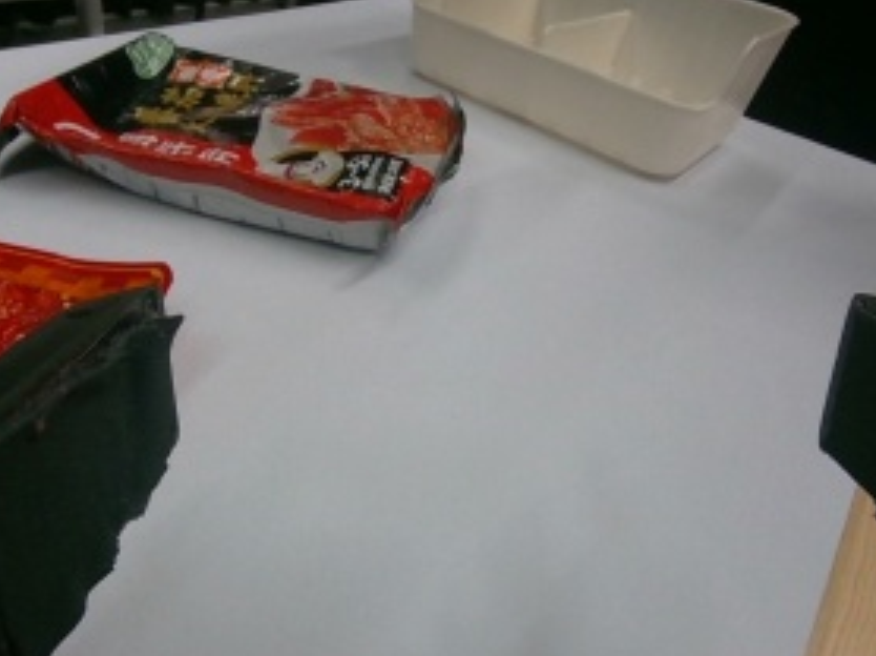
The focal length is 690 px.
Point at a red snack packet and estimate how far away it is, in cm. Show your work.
Location: (316, 159)
Edges: (26, 91), (442, 181)
Size in the image = √((442 - 26)² + (181 - 91)²) = 426 px
Physical size ≈ 19.1 cm
Distance = focal length × physical size / size in the image = 690 × 19.1 / 426 = 30.9 cm
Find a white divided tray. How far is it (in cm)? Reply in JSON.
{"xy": [593, 45], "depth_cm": 49.4}
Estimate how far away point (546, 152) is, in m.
0.429
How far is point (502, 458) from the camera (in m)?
0.226
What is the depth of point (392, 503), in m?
0.205
